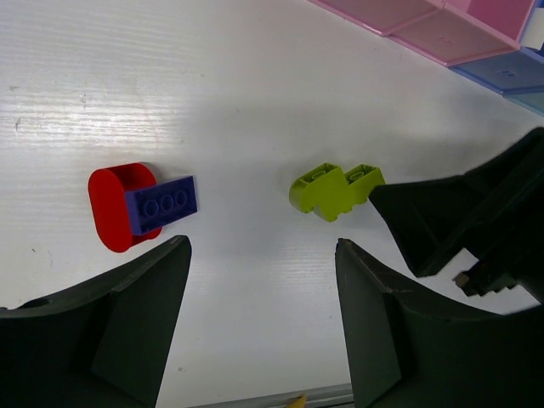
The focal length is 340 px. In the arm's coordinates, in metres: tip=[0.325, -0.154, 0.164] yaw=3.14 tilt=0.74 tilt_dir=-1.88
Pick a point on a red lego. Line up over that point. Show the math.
Red lego: at (110, 208)
Where the gripper would land: (220, 195)
Offset right in the image ≈ -0.083 m
Offset up in the image ≈ -0.001 m
Image right, in the arm's axes = (cos(yaw), sin(yaw)) = (cos(3.14), sin(3.14)) = (-1.000, 0.002)
Image up, in the arm's axes = (-sin(yaw), cos(yaw)) = (-0.002, -1.000)
Move = offset right · image right + offset up · image up = -0.083 · (-1.000, 0.002) + (-0.001) · (-0.002, -1.000) = (0.083, 0.001) m
New position = tip + move = (0.325, -0.154) + (0.083, 0.001) = (0.408, -0.153) m
Length of the move = √(0.083² + 0.001²) = 0.083 m
Lined up before moving (within 0.02 m)? 0.083 ≥ 0.02, so no
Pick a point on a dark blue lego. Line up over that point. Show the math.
Dark blue lego: at (161, 204)
Where the gripper would land: (220, 195)
Offset right in the image ≈ -0.047 m
Offset up in the image ≈ 0.000 m
Image right, in the arm's axes = (cos(yaw), sin(yaw)) = (cos(3.14), sin(3.14)) = (-1.000, 0.002)
Image up, in the arm's axes = (-sin(yaw), cos(yaw)) = (-0.002, -1.000)
Move = offset right · image right + offset up · image up = -0.047 · (-1.000, 0.002) + 0.000 · (-0.002, -1.000) = (0.047, 0.000) m
New position = tip + move = (0.325, -0.154) + (0.047, 0.000) = (0.372, -0.154) m
Length of the move = √(0.047² + 0.000²) = 0.047 m
Lined up before moving (within 0.02 m)? 0.047 ≥ 0.02, so no
